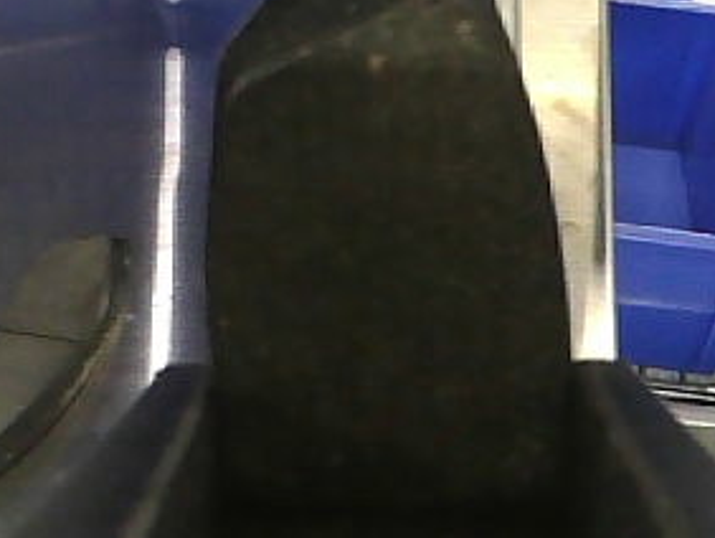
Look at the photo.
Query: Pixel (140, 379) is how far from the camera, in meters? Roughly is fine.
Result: 0.41 meters.
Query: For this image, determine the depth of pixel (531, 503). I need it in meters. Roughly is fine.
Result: About 0.12 meters.
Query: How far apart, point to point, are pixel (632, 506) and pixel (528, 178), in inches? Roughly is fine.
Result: I'd say 1 inch.
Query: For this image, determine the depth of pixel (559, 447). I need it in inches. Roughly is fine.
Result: 5 inches from the camera.
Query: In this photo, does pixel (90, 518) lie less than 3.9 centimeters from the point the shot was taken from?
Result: nope
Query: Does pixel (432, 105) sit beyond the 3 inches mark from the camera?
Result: yep
